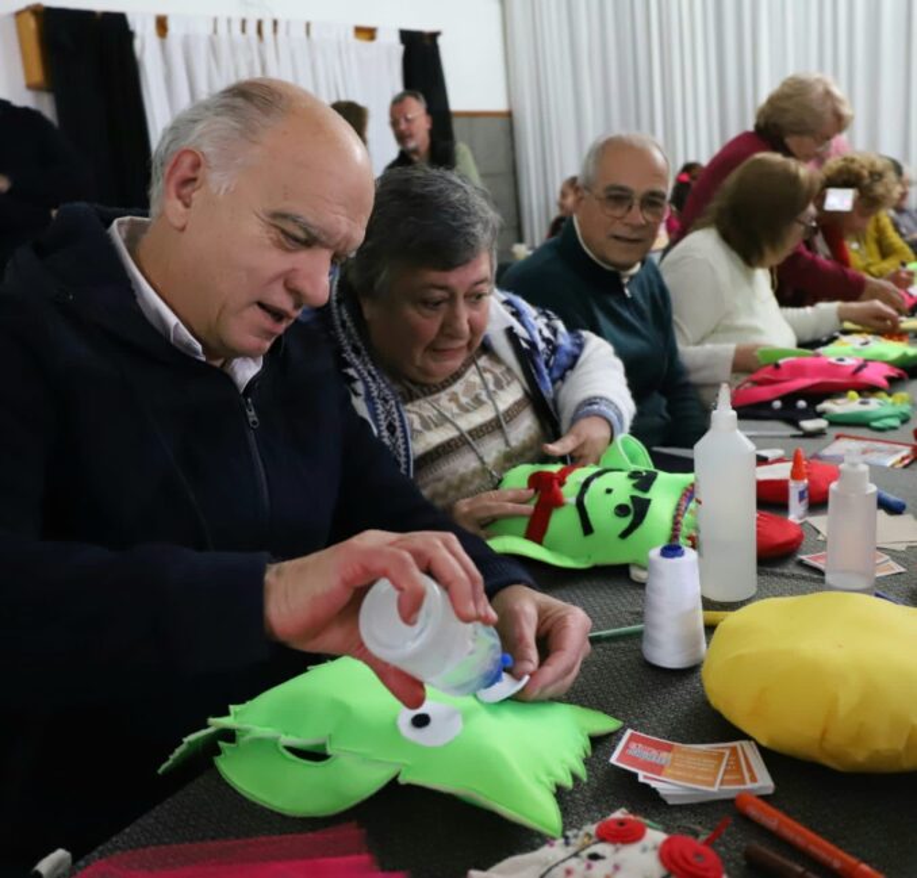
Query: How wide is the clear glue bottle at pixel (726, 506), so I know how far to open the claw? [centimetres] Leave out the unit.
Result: 5.3
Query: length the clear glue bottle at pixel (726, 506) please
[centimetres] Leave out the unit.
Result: 20.0
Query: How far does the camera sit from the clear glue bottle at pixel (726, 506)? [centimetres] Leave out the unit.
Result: 135.7
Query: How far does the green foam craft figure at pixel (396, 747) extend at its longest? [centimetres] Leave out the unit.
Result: 32.7
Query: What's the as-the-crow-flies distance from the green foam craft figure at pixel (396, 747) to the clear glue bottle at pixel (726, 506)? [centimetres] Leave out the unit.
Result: 43.1
